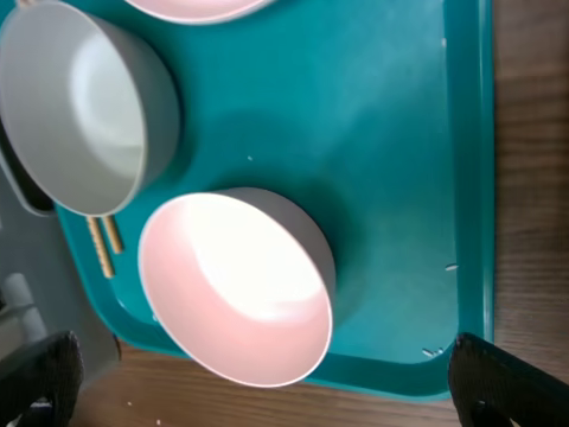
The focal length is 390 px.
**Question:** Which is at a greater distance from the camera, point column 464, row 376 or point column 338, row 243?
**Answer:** point column 338, row 243

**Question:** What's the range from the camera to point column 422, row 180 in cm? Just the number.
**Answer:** 19.2

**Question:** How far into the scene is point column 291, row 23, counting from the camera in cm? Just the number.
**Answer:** 18.9

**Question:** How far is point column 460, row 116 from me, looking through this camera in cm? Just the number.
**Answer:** 17.4

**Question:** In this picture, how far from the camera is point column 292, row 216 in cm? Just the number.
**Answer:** 19.9

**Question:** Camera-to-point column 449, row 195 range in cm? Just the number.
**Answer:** 18.9

